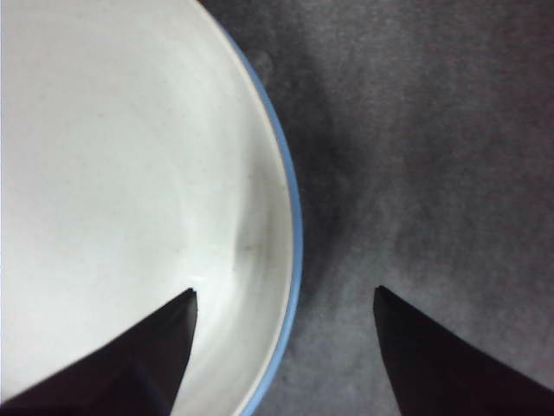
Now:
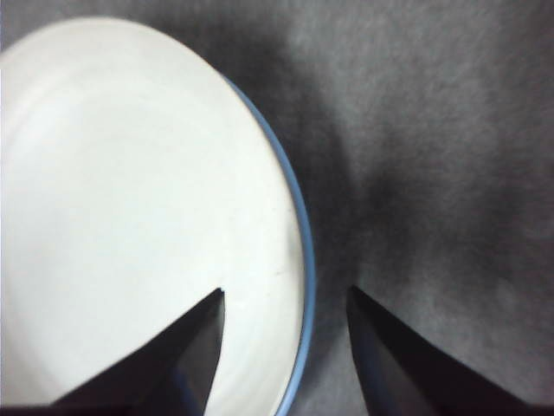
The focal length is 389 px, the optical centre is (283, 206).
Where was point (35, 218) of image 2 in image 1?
out of view
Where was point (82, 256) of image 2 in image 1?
out of view
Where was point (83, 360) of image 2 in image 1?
out of view
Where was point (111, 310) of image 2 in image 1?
out of view
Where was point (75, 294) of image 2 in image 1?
out of view
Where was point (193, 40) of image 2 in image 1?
out of view
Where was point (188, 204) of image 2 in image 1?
out of view
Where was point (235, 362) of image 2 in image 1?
out of view
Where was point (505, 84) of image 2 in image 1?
out of view
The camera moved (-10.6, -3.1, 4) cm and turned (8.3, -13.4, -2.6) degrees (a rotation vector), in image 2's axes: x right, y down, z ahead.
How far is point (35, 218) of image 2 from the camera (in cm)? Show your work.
Same point in image 1: out of view, so can't triangulate
Estimated depth: about 21.5 cm
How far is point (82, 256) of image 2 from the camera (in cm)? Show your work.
Same point in image 1: out of view, so can't triangulate
Estimated depth: about 20.2 cm
